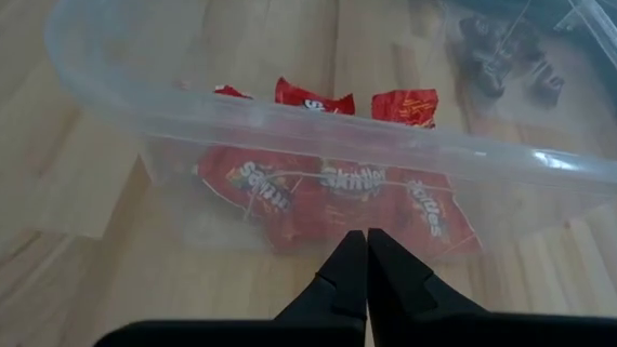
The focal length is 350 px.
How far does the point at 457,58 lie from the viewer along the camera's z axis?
0.414 metres

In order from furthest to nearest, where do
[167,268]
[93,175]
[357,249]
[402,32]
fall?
[402,32] > [93,175] > [167,268] > [357,249]

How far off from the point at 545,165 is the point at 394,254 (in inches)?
3.81

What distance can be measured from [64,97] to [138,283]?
15.5 centimetres

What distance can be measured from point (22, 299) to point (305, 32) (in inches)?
12.61

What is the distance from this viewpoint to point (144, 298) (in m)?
0.202

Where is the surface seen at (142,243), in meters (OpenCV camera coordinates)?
(-0.102, 0.043, 0.219)

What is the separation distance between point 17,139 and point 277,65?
0.206 m

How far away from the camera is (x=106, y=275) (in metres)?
0.205

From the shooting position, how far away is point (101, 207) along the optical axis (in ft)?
0.742

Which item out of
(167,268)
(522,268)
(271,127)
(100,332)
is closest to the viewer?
(271,127)

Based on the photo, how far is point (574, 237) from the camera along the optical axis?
0.304 m

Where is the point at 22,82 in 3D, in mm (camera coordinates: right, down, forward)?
(-207, -66, 263)

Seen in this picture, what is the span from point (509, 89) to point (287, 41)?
263mm

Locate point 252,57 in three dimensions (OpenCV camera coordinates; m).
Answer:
(-0.052, -0.108, 0.334)

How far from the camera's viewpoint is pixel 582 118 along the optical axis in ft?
1.354

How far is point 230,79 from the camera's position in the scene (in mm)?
312

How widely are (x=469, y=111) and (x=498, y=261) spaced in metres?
0.167

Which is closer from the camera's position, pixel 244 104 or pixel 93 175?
pixel 244 104

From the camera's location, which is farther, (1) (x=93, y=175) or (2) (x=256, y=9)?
(2) (x=256, y=9)

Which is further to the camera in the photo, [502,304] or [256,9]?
[256,9]

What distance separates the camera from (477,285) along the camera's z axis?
255 mm

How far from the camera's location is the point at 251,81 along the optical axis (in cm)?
31.7
